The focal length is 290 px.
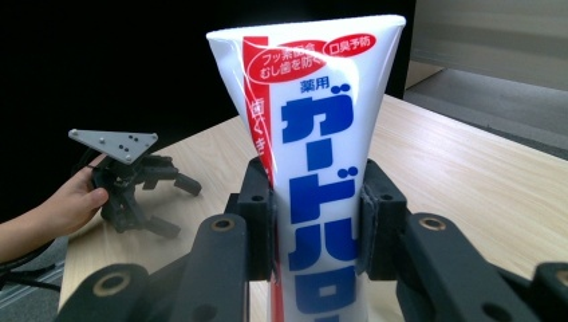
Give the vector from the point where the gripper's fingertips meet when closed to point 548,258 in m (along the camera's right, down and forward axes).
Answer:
(0.234, 0.083, 0.153)

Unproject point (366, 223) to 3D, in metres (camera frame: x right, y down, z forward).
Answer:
(0.023, 0.018, 0.081)

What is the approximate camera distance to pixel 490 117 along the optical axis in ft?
4.718

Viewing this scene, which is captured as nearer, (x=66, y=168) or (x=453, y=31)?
(x=66, y=168)

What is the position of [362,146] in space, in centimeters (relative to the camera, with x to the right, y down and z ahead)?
(2.2, -0.4, 8.2)

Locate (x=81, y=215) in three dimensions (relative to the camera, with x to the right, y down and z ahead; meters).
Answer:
(-0.258, 0.070, 0.368)

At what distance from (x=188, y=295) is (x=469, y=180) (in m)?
0.393

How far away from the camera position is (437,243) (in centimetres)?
6.3

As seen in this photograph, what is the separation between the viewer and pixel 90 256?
392 mm

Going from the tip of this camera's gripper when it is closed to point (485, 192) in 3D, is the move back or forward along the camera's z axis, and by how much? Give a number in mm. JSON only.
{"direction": "forward", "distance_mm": 225}

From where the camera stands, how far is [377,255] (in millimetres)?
80

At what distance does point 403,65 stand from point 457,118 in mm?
409

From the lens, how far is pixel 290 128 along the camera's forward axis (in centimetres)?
8.0

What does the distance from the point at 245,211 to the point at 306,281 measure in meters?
0.032

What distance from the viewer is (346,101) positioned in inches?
3.08

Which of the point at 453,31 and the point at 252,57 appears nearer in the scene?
the point at 252,57

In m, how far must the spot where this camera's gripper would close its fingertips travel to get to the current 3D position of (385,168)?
0.323

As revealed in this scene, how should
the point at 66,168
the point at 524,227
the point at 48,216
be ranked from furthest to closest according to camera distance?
the point at 66,168, the point at 48,216, the point at 524,227

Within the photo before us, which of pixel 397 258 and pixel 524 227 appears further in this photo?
pixel 524 227

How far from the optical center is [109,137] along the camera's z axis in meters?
0.343

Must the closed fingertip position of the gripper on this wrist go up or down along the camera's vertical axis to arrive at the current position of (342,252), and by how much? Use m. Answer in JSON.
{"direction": "down", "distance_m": 0.021}

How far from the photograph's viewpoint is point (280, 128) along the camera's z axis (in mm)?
80

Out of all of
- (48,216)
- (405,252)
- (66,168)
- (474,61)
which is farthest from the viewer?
(474,61)

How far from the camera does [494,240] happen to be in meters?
0.289

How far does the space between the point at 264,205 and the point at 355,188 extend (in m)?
0.027

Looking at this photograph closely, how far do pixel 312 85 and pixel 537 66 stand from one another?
1.497 m

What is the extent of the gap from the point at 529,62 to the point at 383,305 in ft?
4.496
